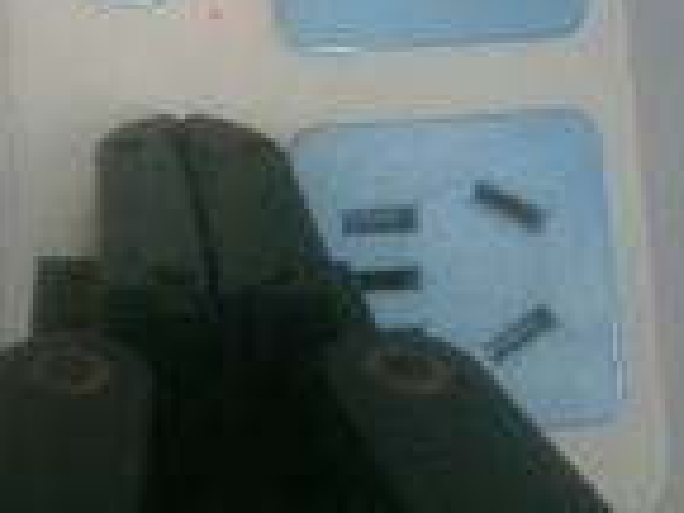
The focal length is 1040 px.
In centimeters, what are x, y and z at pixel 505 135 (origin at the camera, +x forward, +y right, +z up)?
(12.0, 1.7, 1.4)

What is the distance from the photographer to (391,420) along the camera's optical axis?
0.071 m

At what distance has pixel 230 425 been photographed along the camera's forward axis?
0.266ft

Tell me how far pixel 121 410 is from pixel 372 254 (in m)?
0.054

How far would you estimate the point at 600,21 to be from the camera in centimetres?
12.2

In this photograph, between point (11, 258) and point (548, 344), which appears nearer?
point (11, 258)

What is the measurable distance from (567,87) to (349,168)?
0.026 meters

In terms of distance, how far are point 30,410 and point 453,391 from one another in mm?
28

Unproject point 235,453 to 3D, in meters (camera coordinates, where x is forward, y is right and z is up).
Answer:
(0.082, -0.008, -0.015)

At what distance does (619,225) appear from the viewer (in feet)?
0.406

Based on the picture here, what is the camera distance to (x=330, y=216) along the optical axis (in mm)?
117

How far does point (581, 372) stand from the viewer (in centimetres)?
12.3

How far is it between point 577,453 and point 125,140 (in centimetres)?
5.9

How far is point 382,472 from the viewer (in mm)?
67

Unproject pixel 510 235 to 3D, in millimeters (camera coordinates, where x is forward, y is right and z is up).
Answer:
(121, 18, 3)

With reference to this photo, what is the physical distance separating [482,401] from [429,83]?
52 mm

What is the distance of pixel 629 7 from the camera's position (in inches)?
6.07

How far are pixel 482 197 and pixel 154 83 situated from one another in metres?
0.038

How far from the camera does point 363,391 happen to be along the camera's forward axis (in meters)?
0.073
